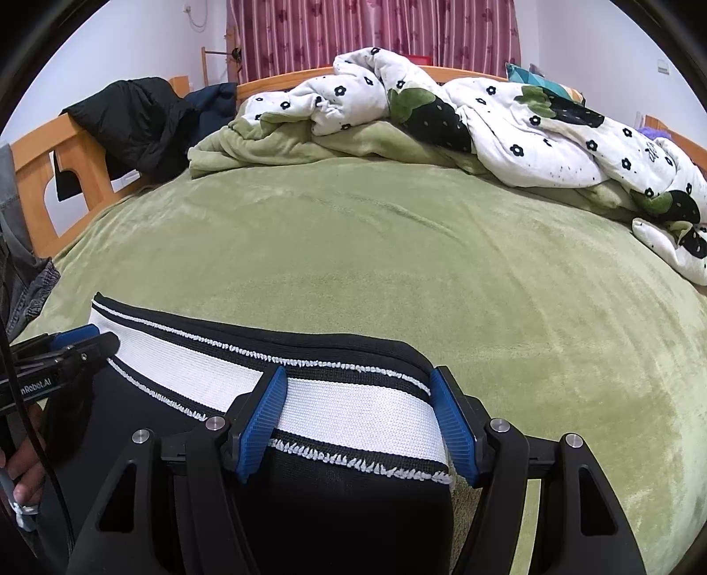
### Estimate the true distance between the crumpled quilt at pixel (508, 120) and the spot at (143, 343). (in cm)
64.6 cm.

